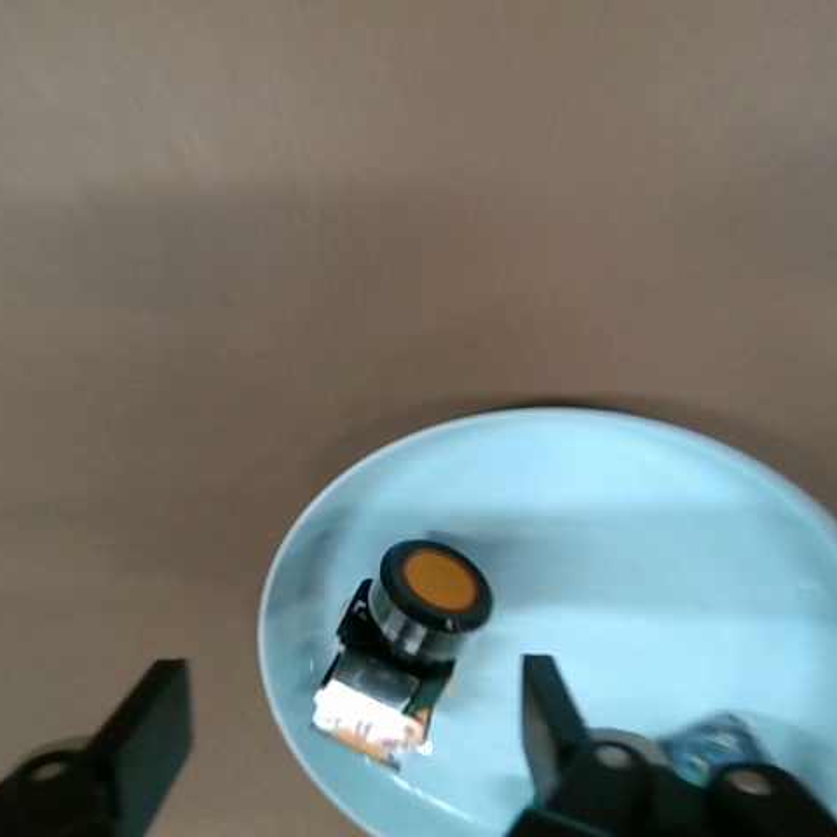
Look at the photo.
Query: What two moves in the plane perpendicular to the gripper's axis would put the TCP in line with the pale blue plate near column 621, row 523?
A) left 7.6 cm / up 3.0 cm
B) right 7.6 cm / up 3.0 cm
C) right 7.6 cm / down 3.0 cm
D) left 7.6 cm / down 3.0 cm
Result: B) right 7.6 cm / up 3.0 cm
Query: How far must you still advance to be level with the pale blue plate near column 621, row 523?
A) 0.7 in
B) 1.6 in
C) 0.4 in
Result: B) 1.6 in
